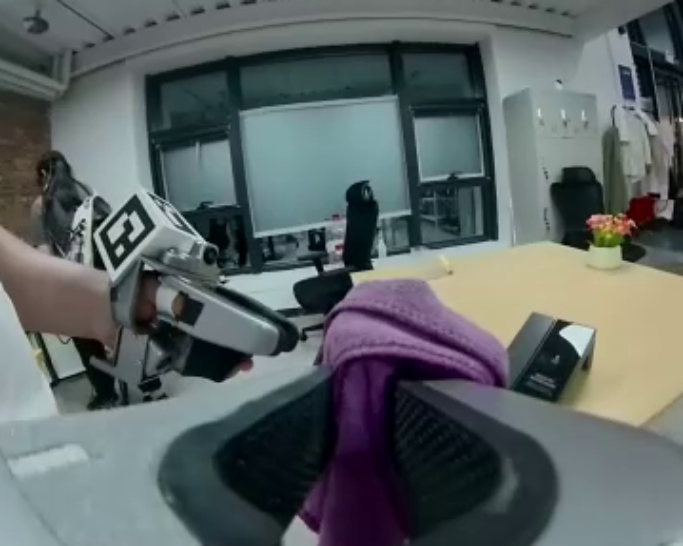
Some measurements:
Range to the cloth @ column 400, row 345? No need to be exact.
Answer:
approximately 0.1 m
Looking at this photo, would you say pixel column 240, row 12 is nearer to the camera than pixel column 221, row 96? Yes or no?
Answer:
yes
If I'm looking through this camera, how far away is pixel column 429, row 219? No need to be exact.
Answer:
approximately 2.8 m
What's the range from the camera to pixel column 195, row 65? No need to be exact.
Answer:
approximately 2.2 m
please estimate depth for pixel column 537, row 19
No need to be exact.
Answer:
approximately 1.8 m
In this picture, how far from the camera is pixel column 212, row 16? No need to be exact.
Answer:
approximately 1.8 m
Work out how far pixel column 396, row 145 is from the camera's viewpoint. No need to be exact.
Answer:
approximately 2.5 m
